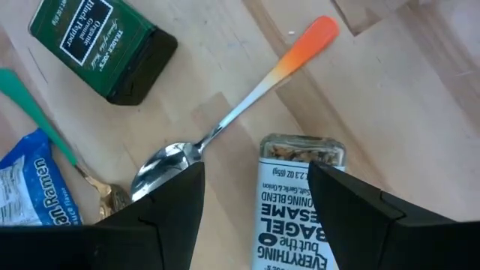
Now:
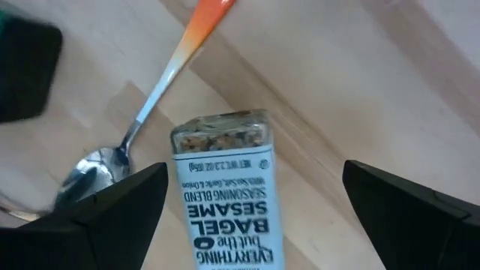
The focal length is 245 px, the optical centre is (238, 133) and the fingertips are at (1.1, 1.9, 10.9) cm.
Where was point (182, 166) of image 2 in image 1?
[267, 169]
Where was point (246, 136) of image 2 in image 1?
[326, 156]
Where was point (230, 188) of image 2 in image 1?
[303, 196]
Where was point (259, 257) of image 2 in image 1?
[313, 263]
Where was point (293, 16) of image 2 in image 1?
[374, 67]
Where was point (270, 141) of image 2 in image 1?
[344, 164]
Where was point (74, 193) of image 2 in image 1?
[148, 175]
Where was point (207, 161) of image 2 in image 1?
[289, 169]
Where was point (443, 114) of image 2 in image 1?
out of view
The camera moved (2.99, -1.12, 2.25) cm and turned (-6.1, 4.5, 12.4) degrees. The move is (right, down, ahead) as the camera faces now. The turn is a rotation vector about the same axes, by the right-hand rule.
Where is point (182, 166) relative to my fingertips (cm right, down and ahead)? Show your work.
Match in image 1: (267, 169)
Lens distortion: small
Without the rotation = (267, 169) rotated by (6.1, -4.5, -12.4) degrees = (252, 138)
Shift in x = 252 − 182 = 70 px
Pixels from centre = 252 − 238 = 14 px
Depth = (focal length × move right − pixels from centre × move ahead) ÷ shift = (245 × 2.99 − 14 × 2.25) ÷ 70 = (732.55 − 31.5) ÷ 70 = 701.05 ÷ 70 = 10.0 cm
Right of the camera = (x − centre x) × depth ÷ focal length = (182 − 238) × 10.0 ÷ 245 = -2.3 cm
Down from the camera = (y − centre y) × depth ÷ focal length = (166 − 133) × 10.0 ÷ 245 = 1.3 cm
Offset = (right, down, depth) − fingertips = (-2.3, 1.3, 10.0) − (1.1, 1.9, 10.9) = (-3.4, -0.6, -0.9) cm
Between the fingers? maybe
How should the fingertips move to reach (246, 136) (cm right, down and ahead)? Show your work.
Match in image 1: (326, 156)
Lens distortion: small
Without the rotation = (326, 156) rotated by (6.1, -4.5, -12.4) degrees = (305, 113)
Shift in x = 305 − 246 = 59 px
Pixels from centre = 305 − 238 = 67 px
Depth = (focal length × move right − pixels from centre × move ahead) ÷ shift = (245 × 2.99 − 67 × 2.25) ÷ 59 = (732.55 − 150.75) ÷ 59 = 581.8 ÷ 59 = 9.9 cm
Right of the camera = (x − centre x) × depth ÷ focal length = (246 − 238) × 9.9 ÷ 245 = 0.3 cm
Down from the camera = (y − centre y) × depth ÷ focal length = (136 − 133) × 9.9 ÷ 245 = 0.1 cm
Offset = (right, down, depth) − fingertips = (0.3, 0.1, 9.9) − (1.1, 1.9, 10.9) = (-0.8, -1.8, -1.0) cm
Between the fingers? no
